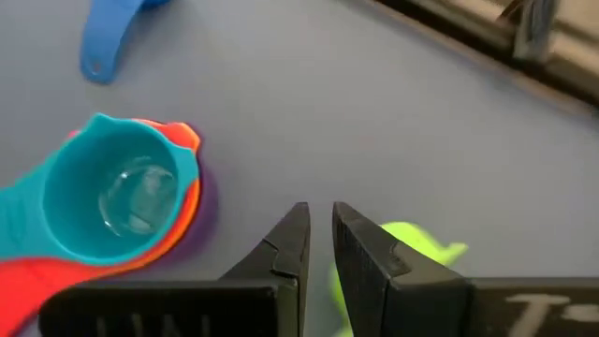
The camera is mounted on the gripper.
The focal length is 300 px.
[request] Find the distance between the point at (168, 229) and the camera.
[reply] 5.8 in
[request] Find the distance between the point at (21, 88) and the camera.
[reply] 9.5 in
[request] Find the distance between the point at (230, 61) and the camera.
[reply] 9.6 in
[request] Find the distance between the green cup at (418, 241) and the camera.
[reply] 7.1 in
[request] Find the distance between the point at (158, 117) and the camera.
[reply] 9.1 in
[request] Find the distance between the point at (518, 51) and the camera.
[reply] 8.6 in
